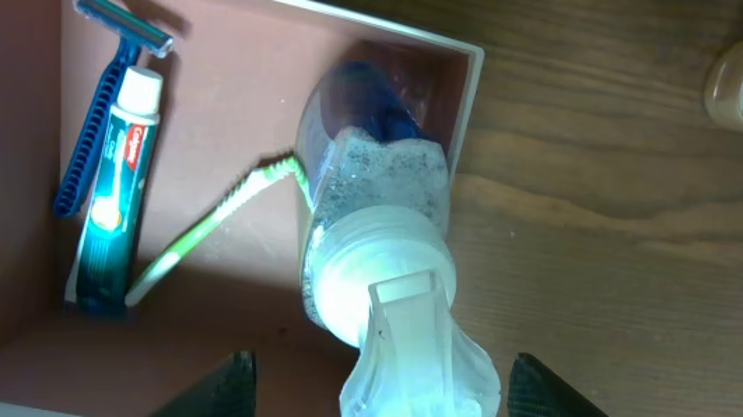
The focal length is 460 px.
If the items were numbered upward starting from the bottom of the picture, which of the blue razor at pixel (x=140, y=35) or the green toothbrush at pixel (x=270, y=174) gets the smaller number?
The green toothbrush
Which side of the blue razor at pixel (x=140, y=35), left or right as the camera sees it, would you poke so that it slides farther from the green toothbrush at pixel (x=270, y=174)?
Right
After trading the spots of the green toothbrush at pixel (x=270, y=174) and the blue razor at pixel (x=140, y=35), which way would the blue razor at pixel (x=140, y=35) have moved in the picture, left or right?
Right
